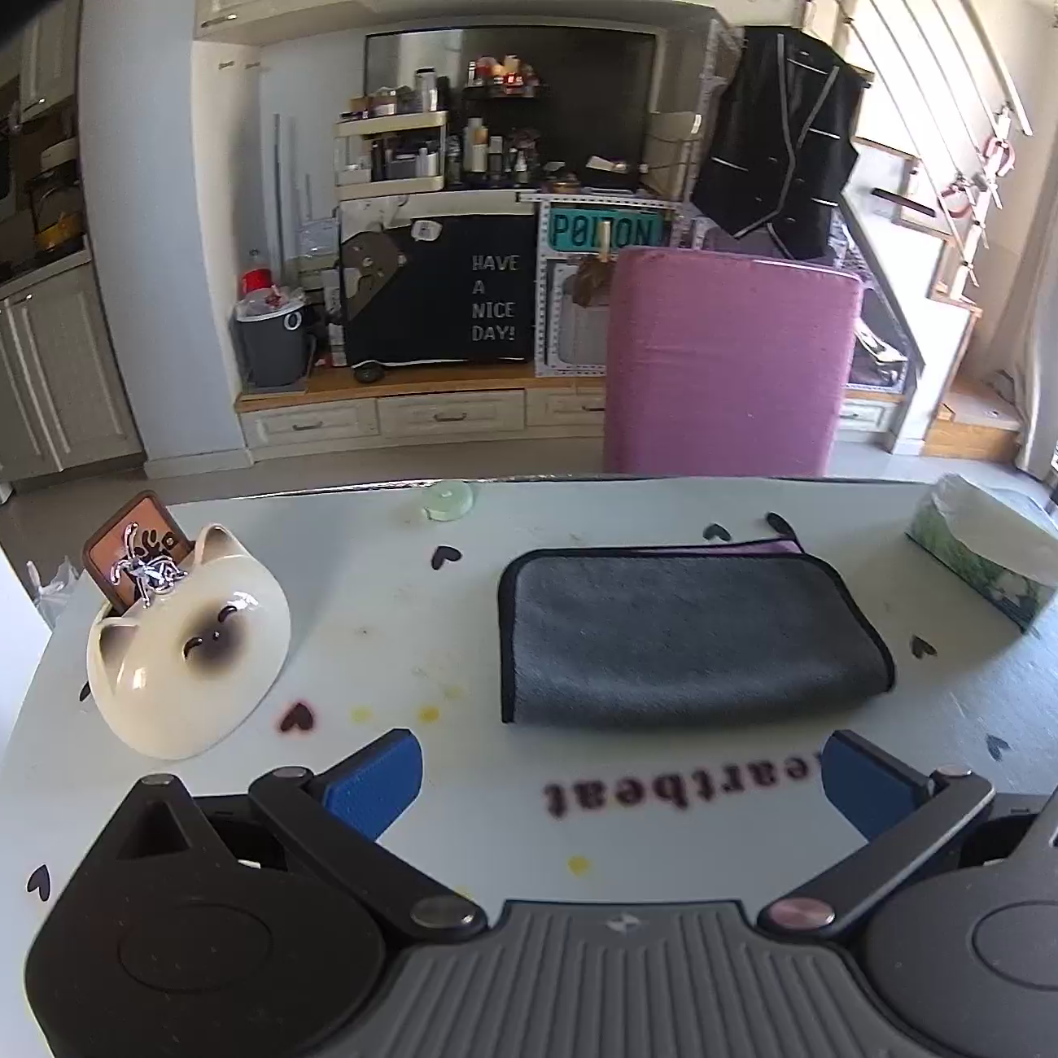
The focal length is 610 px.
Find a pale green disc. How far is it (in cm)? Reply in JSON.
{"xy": [449, 501], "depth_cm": 55.8}
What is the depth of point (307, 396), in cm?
168.4
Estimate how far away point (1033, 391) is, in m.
2.175
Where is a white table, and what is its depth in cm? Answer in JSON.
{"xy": [364, 636], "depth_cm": 45.0}
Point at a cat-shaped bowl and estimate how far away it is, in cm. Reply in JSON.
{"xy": [189, 652], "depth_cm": 31.8}
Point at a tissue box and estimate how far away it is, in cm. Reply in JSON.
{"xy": [990, 550], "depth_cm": 52.1}
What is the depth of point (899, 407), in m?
2.136
